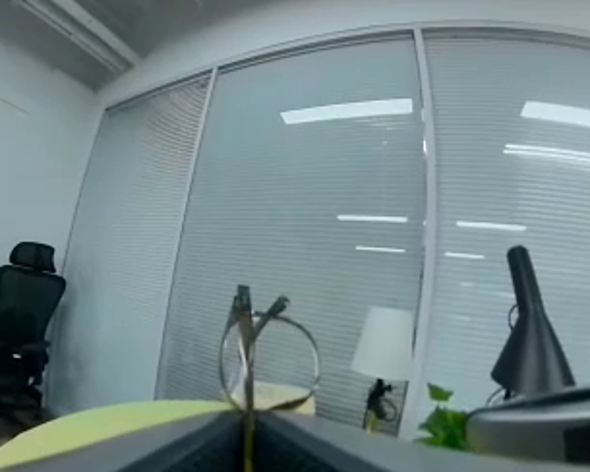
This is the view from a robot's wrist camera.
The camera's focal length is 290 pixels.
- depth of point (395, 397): 3 feet
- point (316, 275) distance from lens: 4 feet
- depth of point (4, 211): 5 feet
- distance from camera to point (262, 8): 5 feet
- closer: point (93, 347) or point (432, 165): point (432, 165)
